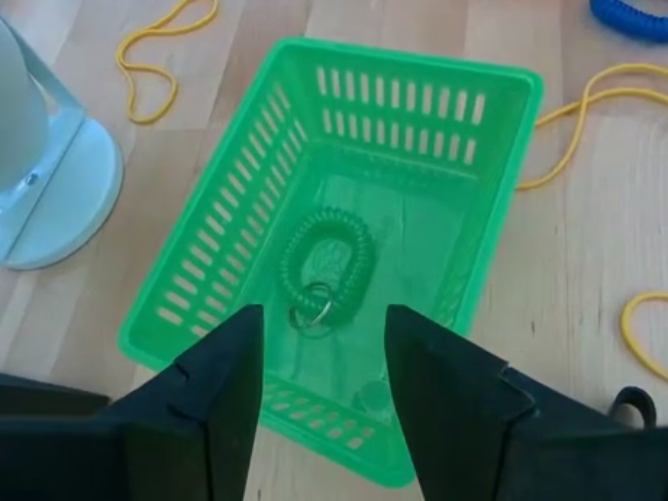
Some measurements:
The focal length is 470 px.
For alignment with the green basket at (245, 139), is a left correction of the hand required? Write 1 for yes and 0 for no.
1
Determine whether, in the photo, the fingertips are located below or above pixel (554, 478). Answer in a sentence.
In the photo, the fingertips are above pixel (554, 478).
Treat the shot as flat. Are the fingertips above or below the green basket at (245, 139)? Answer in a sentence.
In the shot, the fingertips are below the green basket at (245, 139).
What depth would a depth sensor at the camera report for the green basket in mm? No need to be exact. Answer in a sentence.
I'd say 202 mm.
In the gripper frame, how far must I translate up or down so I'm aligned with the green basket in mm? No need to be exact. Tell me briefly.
Should be 29 mm up.
